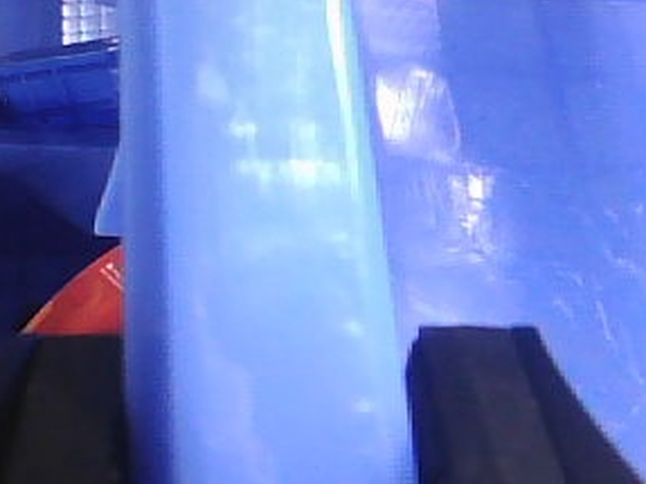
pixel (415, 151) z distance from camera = 32 centimetres
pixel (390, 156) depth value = 32 centimetres
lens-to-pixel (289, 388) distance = 9 centimetres
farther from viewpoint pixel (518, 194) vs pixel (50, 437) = Pixel (518, 194)
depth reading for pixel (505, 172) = 32 centimetres
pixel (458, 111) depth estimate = 33 centimetres
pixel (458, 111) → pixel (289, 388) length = 24 centimetres
